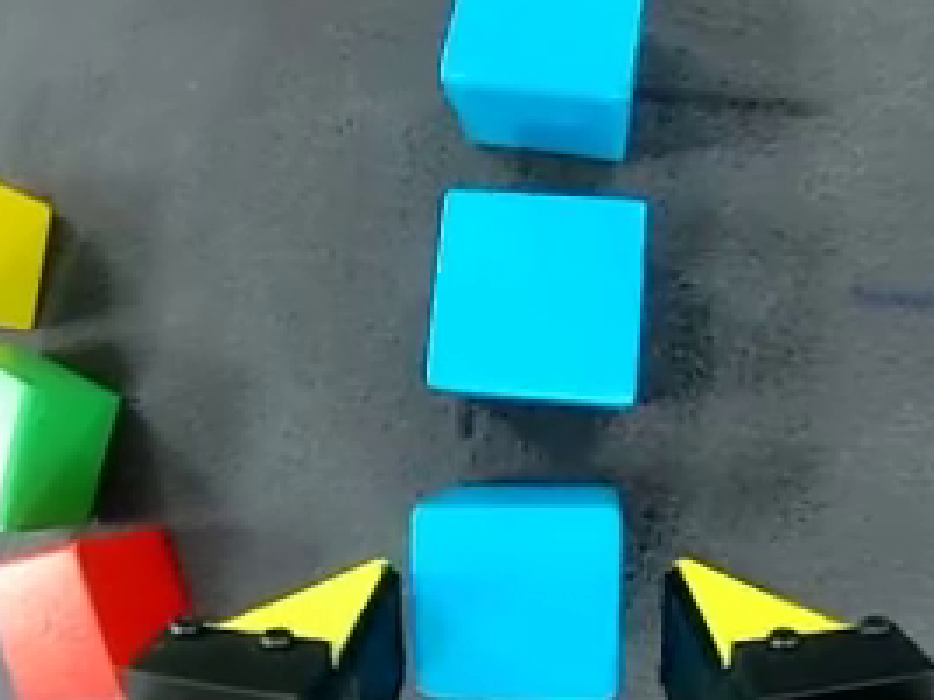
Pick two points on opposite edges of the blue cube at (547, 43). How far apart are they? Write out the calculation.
Actual size ≈ 3.1 cm
Edges: (448, 32), (640, 54)
Apparent size = √((640 − 448)² + (54 − 32)²) = 193 px
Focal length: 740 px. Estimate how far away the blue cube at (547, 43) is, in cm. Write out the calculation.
Depth = focal length × actual size / apparent size = 740 × 3.1 / 193 = 11.9 cm
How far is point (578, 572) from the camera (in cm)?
9.8
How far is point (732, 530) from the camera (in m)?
0.126
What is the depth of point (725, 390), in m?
0.130
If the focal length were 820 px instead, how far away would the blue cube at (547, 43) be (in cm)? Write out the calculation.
Depth = focal length × actual size / apparent size = 820 × 3.1 / 193 = 13.2 cm
